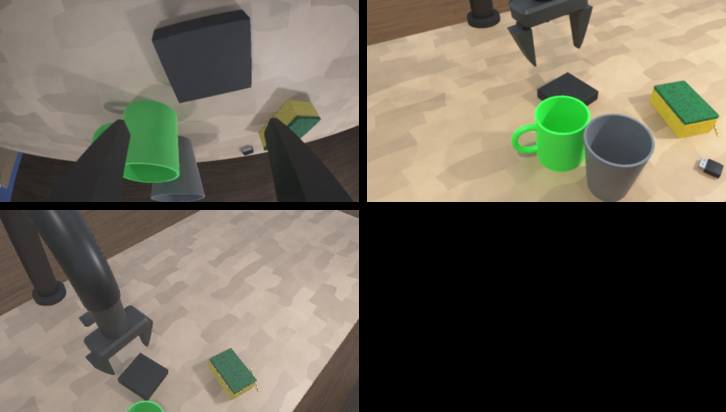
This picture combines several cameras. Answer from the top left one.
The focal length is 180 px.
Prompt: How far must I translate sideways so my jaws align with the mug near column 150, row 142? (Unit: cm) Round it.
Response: 5 centimeters to the left

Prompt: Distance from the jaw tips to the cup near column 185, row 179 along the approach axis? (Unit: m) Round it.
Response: 0.03 meters

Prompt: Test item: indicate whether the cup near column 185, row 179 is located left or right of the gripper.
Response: left

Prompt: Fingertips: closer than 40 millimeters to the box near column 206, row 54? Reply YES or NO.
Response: NO

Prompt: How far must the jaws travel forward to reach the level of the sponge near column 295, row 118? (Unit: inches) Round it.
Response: 3 inches

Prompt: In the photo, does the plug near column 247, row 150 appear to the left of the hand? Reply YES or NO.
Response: NO

